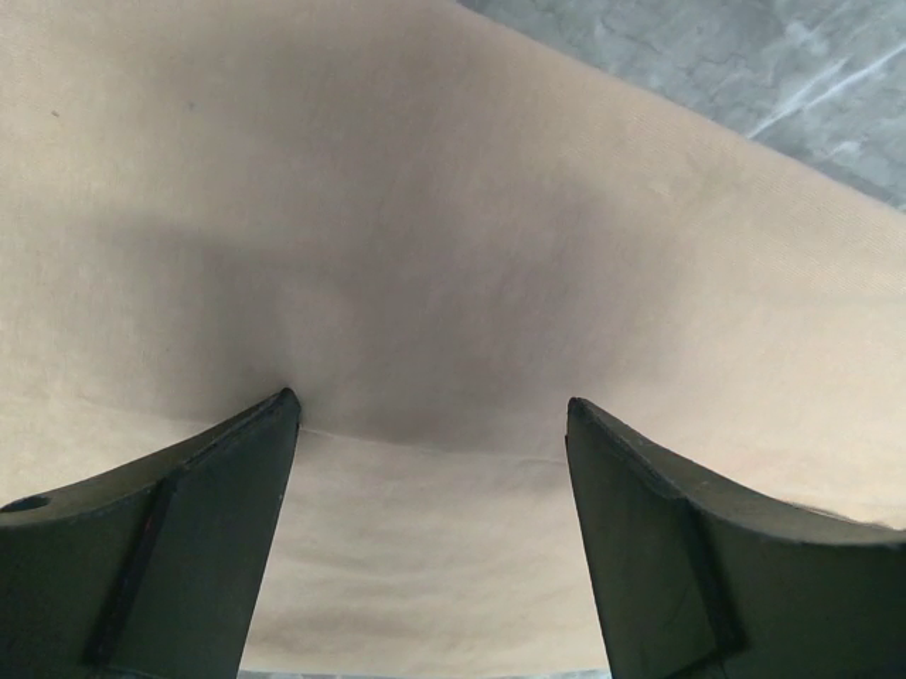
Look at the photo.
How far left or right of the fingertips is the tan cloth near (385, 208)?
Answer: left by 0.4 inches
The tan cloth — how far ahead of the fingertips along the approach axis?
Answer: 1.0 inches
